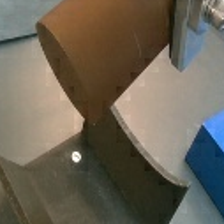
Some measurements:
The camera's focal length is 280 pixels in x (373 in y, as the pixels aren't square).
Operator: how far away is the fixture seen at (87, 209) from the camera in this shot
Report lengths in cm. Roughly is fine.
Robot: About 27 cm.
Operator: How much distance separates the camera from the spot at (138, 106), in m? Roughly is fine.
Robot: About 0.37 m.
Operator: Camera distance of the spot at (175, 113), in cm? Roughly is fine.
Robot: About 39 cm.
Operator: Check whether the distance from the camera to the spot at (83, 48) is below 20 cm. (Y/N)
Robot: Y.
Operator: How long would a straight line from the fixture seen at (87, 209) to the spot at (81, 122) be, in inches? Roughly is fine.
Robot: About 3 in.
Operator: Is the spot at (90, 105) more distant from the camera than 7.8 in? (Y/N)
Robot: N.
